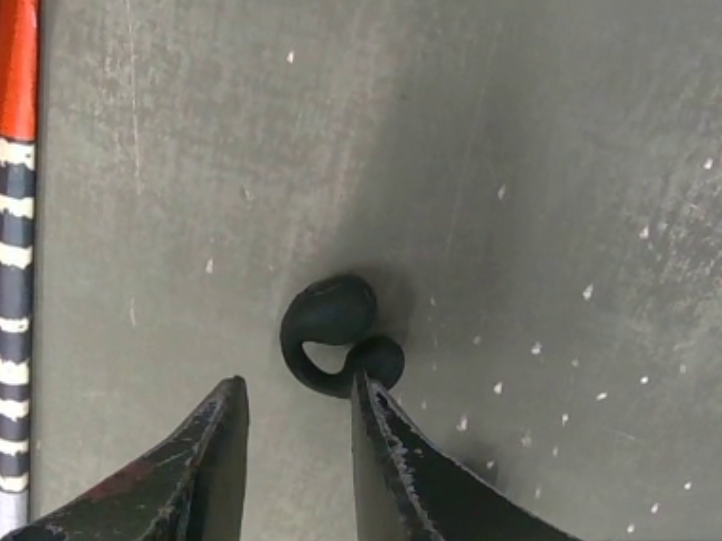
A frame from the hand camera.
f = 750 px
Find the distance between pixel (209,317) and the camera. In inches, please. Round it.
6 inches

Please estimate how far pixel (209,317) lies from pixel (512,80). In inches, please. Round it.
3 inches

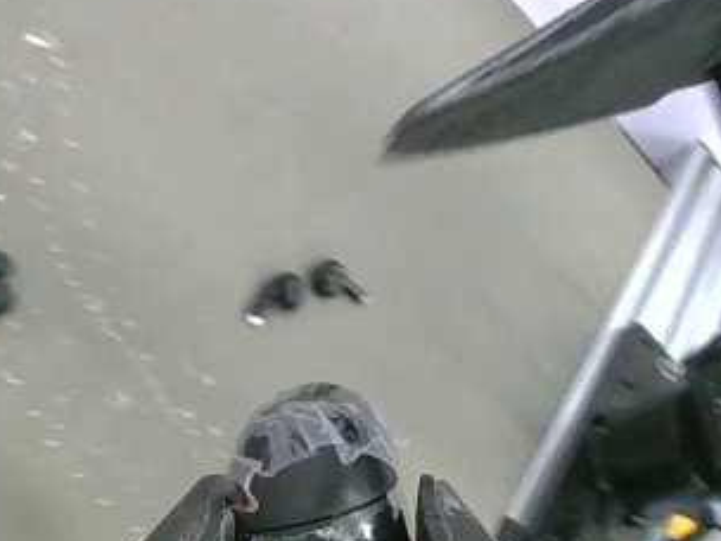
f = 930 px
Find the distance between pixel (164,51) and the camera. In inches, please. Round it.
18 inches

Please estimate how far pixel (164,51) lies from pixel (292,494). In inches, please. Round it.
14 inches

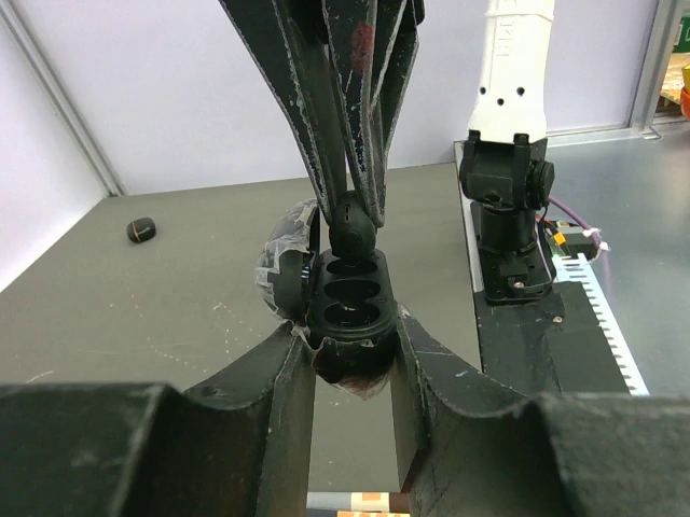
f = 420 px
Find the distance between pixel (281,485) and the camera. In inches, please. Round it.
3 inches

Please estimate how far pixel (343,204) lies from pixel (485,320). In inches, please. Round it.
13 inches

